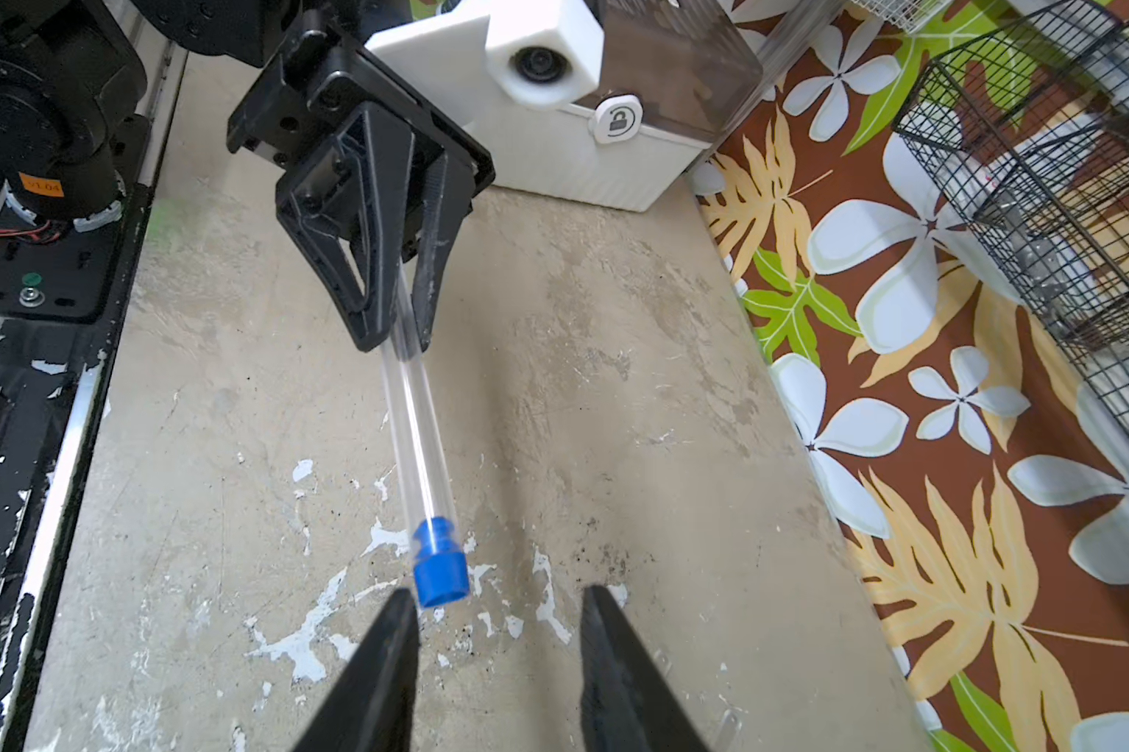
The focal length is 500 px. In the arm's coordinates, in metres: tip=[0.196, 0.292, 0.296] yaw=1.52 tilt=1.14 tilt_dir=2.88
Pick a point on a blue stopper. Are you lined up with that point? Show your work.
Blue stopper: at (439, 561)
Spot straight below the gripper: (307, 688)
Error right in the picture ≈ 0.000 m
Error up in the picture ≈ 0.017 m
Picture right, in the arm's axes = (cos(yaw), sin(yaw)) = (cos(1.52), sin(1.52)) = (0.051, 0.999)
Picture up, in the arm's axes = (-sin(yaw), cos(yaw)) = (-0.999, 0.051)
Move = error right × picture right + error up × picture up = 0.000 × (0.051, 0.999) + 0.017 × (-0.999, 0.051) = (-0.017, 0.001) m
Target = tip + move = (0.196, 0.292) + (-0.017, 0.001) = (0.179, 0.293) m
Length of the move = √((-0.017)² + 0.001²) = 0.017 m
Lined up (within 0.02 m)? 0.017 < 0.02, so yes
